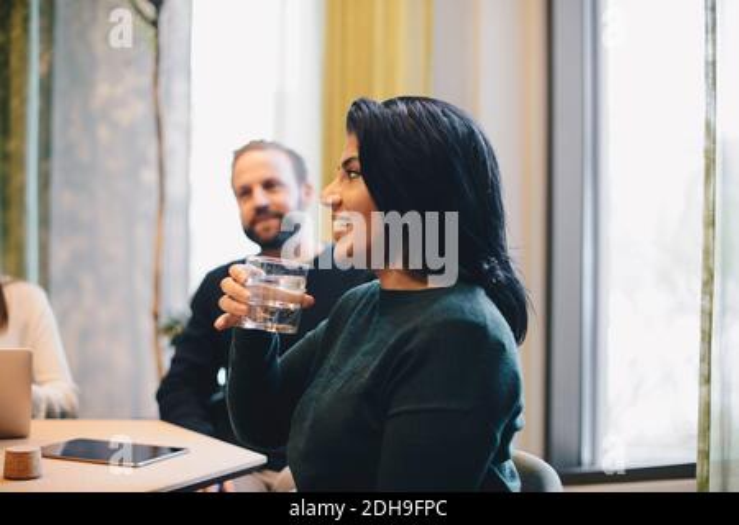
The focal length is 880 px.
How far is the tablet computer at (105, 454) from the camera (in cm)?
137.7
